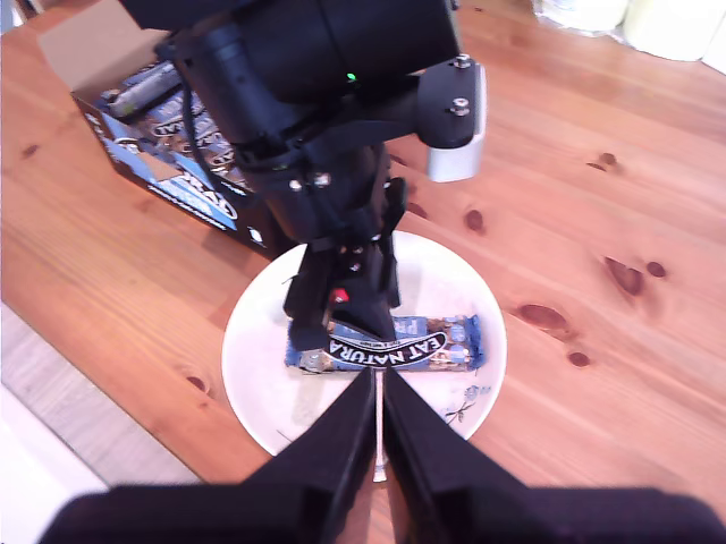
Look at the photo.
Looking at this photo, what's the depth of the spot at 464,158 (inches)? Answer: Roughly 8.6 inches from the viewpoint.
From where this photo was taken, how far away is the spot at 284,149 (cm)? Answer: Around 22.0 centimeters.
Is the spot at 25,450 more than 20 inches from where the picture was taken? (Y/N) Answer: N.
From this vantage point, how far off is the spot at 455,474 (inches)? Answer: About 3.2 inches.
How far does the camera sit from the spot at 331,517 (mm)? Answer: Maybe 71 millimeters.
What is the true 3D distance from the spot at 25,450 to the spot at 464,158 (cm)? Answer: About 34.5 centimeters, straight-line.
